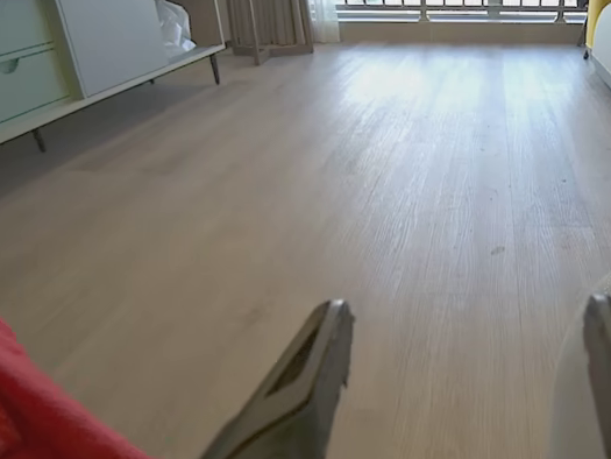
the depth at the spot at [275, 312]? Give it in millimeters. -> 1053 millimeters.
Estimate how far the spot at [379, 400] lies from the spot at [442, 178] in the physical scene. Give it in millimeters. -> 823 millimeters.
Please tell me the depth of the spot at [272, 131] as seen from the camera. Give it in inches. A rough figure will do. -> 79 inches.
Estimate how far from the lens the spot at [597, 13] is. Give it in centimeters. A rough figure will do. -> 240 centimeters.
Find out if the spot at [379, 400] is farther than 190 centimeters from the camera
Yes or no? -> No.
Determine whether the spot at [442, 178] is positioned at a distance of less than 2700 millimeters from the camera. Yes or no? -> Yes.
